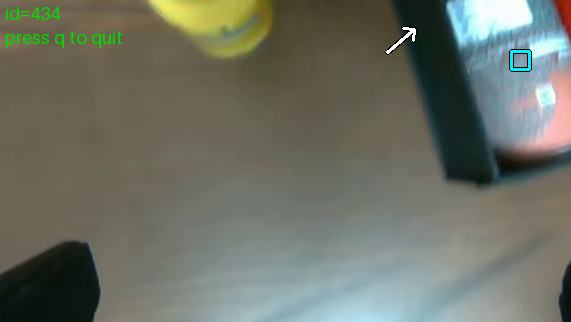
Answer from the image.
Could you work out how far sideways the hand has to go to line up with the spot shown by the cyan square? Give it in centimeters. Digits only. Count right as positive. +9.7
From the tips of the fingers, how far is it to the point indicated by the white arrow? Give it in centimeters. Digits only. 22.1
